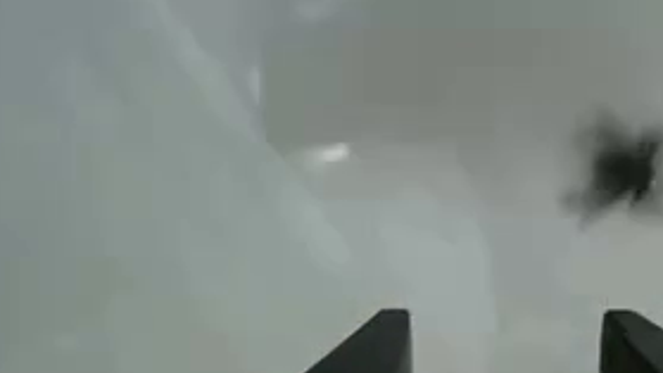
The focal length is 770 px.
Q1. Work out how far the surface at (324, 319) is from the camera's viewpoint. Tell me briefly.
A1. The surface at (324, 319) lies at roughly 219 millimetres from the camera.

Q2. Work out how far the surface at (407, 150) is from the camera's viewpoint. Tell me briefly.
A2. The surface at (407, 150) lies at roughly 204 millimetres from the camera.

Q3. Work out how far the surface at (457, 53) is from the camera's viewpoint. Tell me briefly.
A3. The surface at (457, 53) lies at roughly 196 millimetres from the camera.

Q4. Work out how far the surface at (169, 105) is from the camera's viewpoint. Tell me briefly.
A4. The surface at (169, 105) lies at roughly 210 millimetres from the camera.

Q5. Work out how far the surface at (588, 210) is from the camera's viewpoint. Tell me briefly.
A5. The surface at (588, 210) lies at roughly 202 millimetres from the camera.

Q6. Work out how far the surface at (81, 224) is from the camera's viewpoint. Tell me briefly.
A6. The surface at (81, 224) lies at roughly 221 millimetres from the camera.

